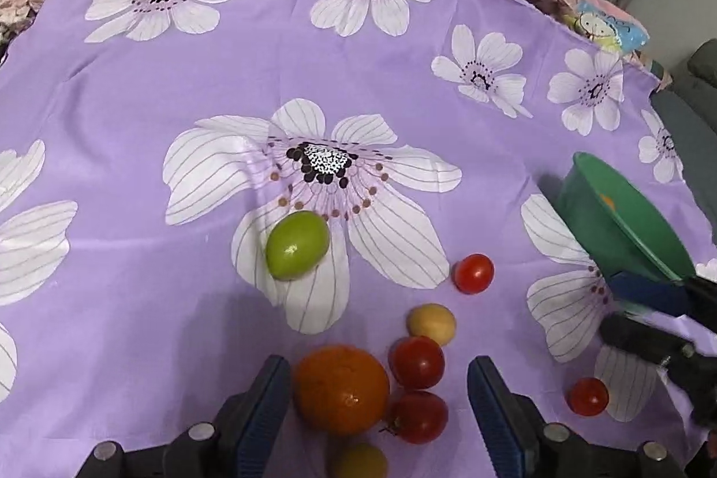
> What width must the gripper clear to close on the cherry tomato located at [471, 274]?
1.2in
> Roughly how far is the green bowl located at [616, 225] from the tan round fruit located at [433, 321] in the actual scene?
7.7in
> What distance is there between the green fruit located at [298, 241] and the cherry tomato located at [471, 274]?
4.6in
